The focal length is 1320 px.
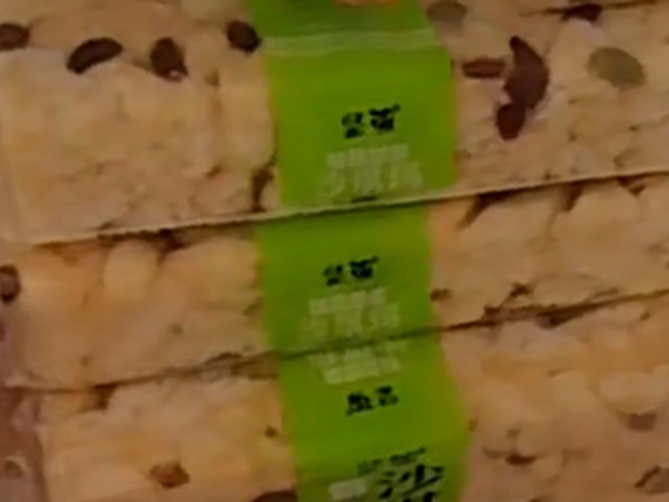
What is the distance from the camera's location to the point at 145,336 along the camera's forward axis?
0.872ft

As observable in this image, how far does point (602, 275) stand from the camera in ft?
0.925

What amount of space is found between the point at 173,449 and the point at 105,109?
6.9cm

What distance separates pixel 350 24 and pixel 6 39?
0.067 m

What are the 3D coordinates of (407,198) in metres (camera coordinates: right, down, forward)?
(0.015, -0.010, 0.263)

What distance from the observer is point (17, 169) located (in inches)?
9.65

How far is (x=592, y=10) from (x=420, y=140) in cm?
4.7

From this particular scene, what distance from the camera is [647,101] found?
10.34 inches

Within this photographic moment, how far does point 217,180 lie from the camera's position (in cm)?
25.5

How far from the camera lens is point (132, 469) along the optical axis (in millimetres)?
263

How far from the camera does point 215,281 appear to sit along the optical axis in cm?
26.0

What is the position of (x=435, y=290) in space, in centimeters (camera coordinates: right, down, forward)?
(2.1, 0.8, 27.4)

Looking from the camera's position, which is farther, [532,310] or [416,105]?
[532,310]

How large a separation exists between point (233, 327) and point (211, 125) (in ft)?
0.147

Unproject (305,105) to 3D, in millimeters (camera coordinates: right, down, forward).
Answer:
(-5, -27, 249)

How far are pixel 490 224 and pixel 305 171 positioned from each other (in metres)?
0.042

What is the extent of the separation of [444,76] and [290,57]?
3.0 cm

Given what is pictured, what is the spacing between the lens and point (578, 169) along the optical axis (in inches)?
10.62

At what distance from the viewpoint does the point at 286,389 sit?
27.3cm

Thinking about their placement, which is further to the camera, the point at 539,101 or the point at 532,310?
the point at 532,310
